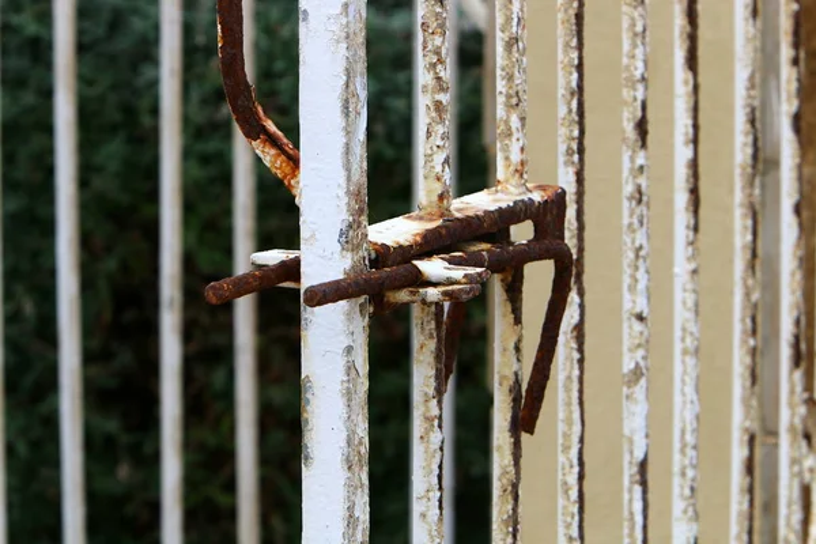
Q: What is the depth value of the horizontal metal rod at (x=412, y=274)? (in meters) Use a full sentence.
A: From the lens, the horizontal metal rod at (x=412, y=274) is about 0.981 m away.
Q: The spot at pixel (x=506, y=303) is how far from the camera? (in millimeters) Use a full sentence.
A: The spot at pixel (x=506, y=303) has a depth from the camera of 1138 mm.
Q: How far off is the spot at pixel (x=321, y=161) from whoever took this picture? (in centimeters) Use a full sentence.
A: Looking through the camera, the spot at pixel (x=321, y=161) is about 96.9 cm away.
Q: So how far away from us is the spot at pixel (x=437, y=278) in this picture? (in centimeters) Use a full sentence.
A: Measured from the camera, the spot at pixel (x=437, y=278) is 98.2 cm away.
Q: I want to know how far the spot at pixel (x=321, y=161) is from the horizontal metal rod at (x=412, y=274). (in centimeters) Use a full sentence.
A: The horizontal metal rod at (x=412, y=274) lies at a distance from the spot at pixel (x=321, y=161) of about 7.7 cm.
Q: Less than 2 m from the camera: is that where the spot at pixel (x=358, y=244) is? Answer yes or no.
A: yes
